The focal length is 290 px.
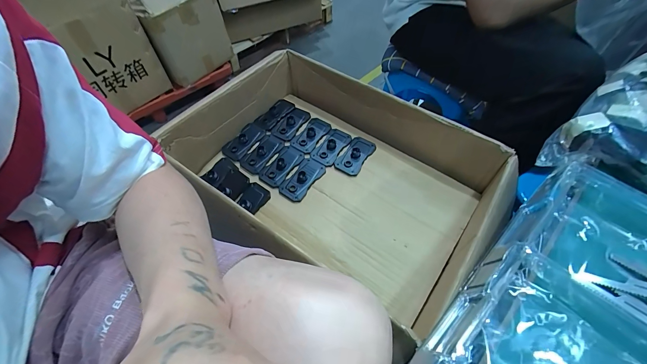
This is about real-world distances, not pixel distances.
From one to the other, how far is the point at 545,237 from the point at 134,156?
37.2cm

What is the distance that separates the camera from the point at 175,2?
3.733 ft

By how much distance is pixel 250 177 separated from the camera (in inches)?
25.86

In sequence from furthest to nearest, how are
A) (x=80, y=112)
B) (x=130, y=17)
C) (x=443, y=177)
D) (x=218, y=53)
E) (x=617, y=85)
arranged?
(x=218, y=53) > (x=130, y=17) > (x=443, y=177) > (x=617, y=85) > (x=80, y=112)

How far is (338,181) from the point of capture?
0.64 metres

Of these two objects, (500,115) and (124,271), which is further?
(500,115)

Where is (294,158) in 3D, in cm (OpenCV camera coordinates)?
(-6.7, -5.5, 66.7)

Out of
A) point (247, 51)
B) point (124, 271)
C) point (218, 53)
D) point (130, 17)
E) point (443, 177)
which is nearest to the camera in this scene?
point (124, 271)

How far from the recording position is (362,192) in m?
0.63

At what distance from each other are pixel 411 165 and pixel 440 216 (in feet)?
0.46

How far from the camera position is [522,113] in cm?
62.7

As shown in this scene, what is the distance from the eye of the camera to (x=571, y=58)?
58.8 centimetres

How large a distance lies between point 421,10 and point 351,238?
65.2 cm

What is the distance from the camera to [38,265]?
0.29m

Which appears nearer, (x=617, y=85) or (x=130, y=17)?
(x=617, y=85)

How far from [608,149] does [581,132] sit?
0.090 feet

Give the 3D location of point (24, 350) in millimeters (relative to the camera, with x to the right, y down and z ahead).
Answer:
(-261, 147, 250)

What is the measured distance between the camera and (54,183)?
0.25 m

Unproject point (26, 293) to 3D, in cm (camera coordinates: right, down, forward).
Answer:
(-27.9, 10.5, 27.0)

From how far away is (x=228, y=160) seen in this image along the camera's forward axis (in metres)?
0.68

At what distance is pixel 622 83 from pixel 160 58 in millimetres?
1437

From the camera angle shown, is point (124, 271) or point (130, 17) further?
point (130, 17)

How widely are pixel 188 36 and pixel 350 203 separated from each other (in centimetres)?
112.9
